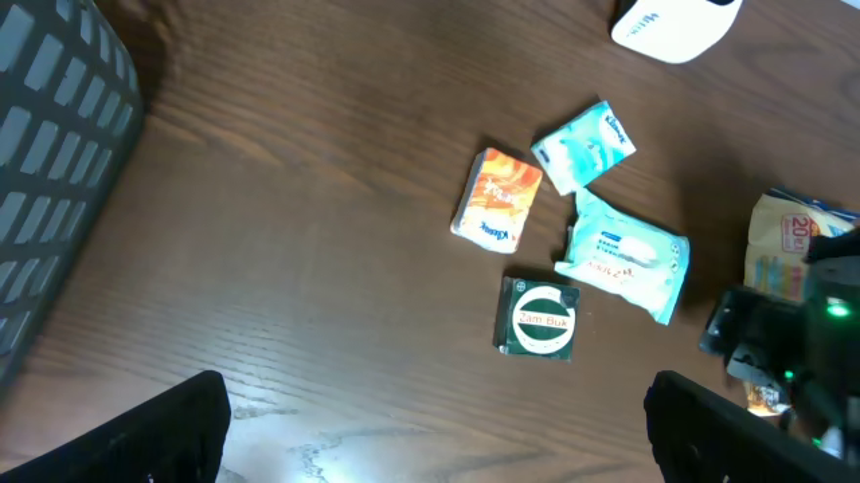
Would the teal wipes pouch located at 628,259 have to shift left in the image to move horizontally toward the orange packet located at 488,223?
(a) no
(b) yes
(b)
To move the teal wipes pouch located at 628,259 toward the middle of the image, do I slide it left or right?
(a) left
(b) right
(a)
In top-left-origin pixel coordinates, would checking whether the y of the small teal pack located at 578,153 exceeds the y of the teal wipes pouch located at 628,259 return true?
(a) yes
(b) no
(b)
